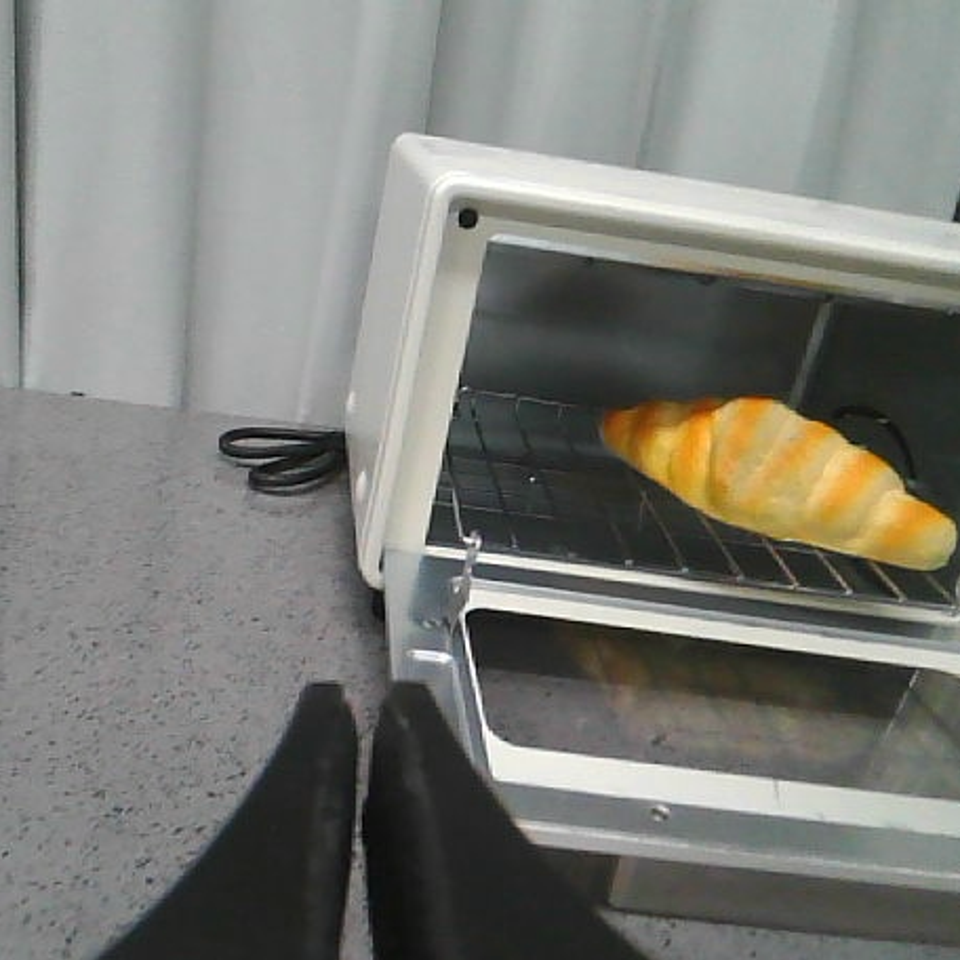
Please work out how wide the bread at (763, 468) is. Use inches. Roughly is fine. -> 2 in.
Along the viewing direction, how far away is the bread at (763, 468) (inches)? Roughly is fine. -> 17 in.
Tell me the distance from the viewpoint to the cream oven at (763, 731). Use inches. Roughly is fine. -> 17 in.
